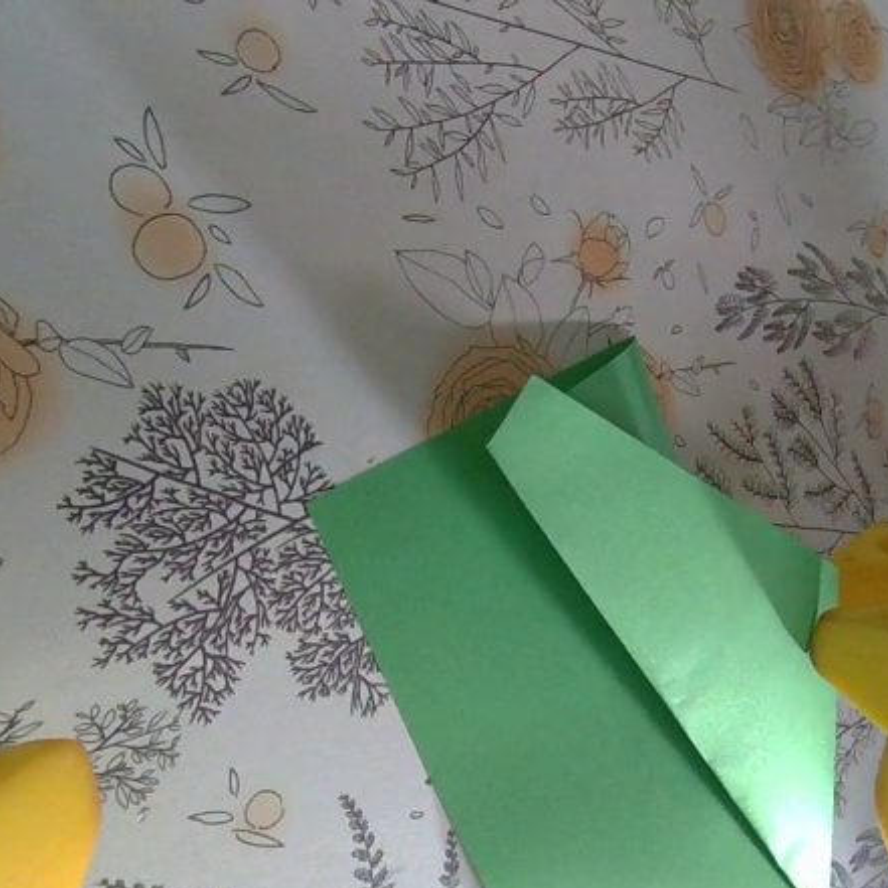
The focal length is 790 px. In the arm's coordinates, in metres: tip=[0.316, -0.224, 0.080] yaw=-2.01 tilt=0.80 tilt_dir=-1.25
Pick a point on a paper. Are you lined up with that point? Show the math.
Paper: pixel (605, 806)
Where the gripper would land if lowered vertically: (278, 690)
Offset right in the image ≈ 0.078 m
Offset up in the image ≈ -0.036 m
Image right, in the arm's axes = (cos(yaw), sin(yaw)) = (cos(-2.01), sin(-2.01)) = (-0.425, -0.905)
Image up, in the arm's axes = (-sin(yaw), cos(yaw)) = (0.905, -0.425)
Move = offset right · image right + offset up · image up = 0.078 · (-0.425, -0.905) + (-0.036) · (0.905, -0.425) = (-0.066, -0.055) m
Target = tip + move = (0.316, -0.224) + (-0.066, -0.055) = (0.250, -0.279) m
Length of the move = √((-0.066)² + (-0.055)²) = 0.086 m
Lined up (within 0.02 m)? 0.086 ≥ 0.02, so no
